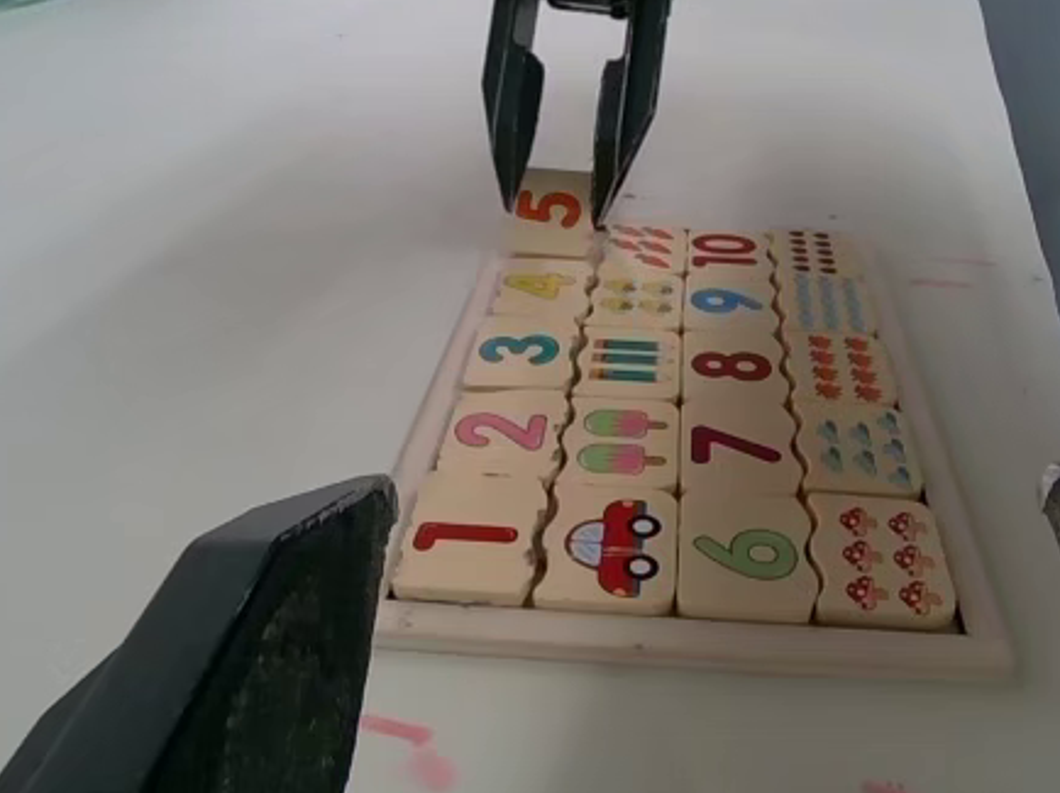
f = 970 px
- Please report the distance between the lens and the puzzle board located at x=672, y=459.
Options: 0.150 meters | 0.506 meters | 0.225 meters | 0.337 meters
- 0.225 meters
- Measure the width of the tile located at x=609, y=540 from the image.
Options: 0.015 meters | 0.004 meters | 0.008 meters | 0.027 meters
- 0.027 meters
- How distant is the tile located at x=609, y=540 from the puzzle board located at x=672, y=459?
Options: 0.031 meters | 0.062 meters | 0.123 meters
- 0.031 meters
